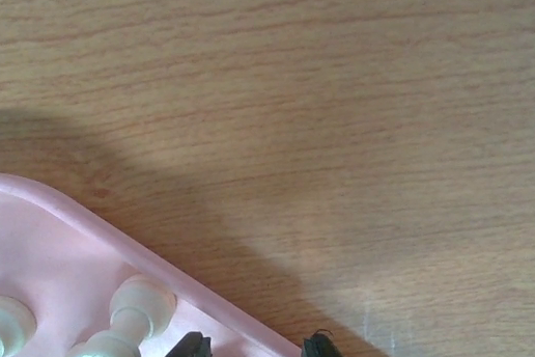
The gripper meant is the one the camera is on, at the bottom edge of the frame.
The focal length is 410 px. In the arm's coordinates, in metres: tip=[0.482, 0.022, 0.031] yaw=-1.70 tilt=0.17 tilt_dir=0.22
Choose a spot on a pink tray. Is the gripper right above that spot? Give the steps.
Pink tray: pixel (1, 234)
Going straight down, the gripper lands at: (260, 340)
Offset right in the image ≈ -0.070 m
Offset up in the image ≈ 0.023 m
Image right, in the arm's axes = (cos(yaw), sin(yaw)) = (cos(-1.70), sin(-1.70)) = (-0.129, -0.992)
Image up, in the arm's axes = (-sin(yaw), cos(yaw)) = (0.992, -0.129)
Move = offset right · image right + offset up · image up = -0.070 · (-0.129, -0.992) + 0.023 · (0.992, -0.129) = (0.032, 0.066) m
Goal = tip + move = (0.482, 0.022) + (0.032, 0.066) = (0.514, 0.088) m
Length of the move = √(0.032² + 0.066²) = 0.073 m
Lined up (within 0.02 m)? 0.073 ≥ 0.02, so no
